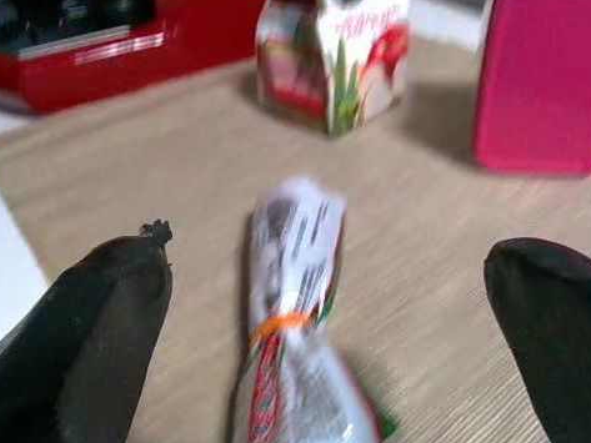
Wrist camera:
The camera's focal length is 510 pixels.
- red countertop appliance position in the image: (126, 0)
